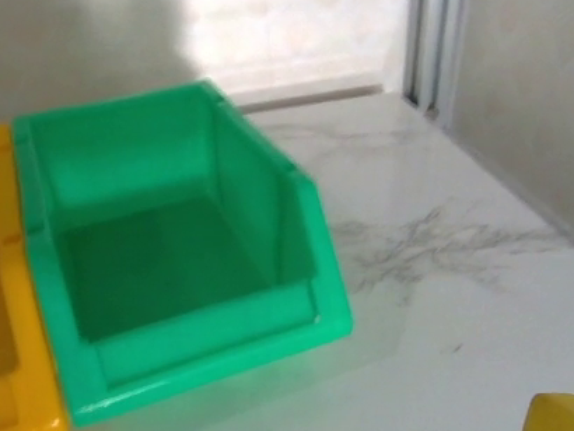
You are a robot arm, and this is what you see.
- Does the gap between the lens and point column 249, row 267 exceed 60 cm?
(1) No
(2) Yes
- (1)
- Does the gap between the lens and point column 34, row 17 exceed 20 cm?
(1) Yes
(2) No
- (1)
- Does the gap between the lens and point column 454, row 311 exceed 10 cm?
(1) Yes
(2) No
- (1)
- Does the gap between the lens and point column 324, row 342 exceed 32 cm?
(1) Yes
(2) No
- (2)
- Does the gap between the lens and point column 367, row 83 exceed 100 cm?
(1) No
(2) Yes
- (1)
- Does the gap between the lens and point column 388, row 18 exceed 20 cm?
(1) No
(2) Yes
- (2)
